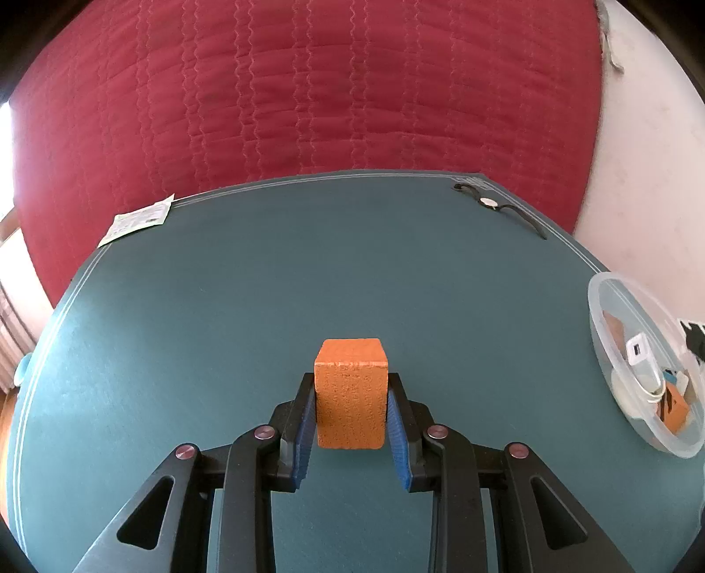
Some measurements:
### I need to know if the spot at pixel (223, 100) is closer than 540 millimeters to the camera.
Yes.

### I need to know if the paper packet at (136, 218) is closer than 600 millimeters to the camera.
Yes.

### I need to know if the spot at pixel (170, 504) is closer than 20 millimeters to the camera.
No.

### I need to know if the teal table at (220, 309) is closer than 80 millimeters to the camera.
No.

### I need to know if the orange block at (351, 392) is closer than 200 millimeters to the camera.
Yes.

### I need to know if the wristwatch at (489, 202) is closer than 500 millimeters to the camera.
Yes.

